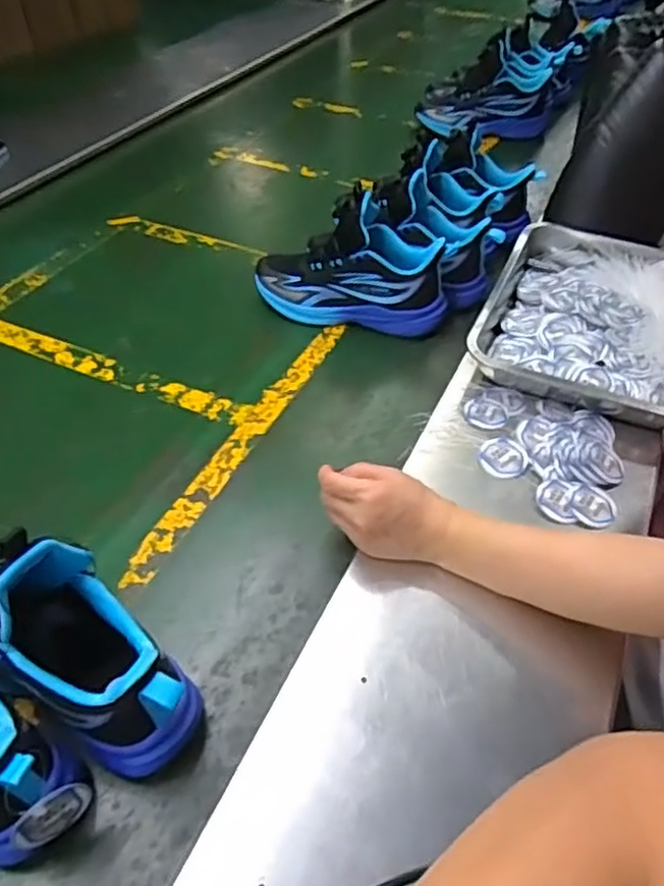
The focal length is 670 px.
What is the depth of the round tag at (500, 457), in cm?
68.2
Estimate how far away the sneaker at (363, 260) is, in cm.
82.3
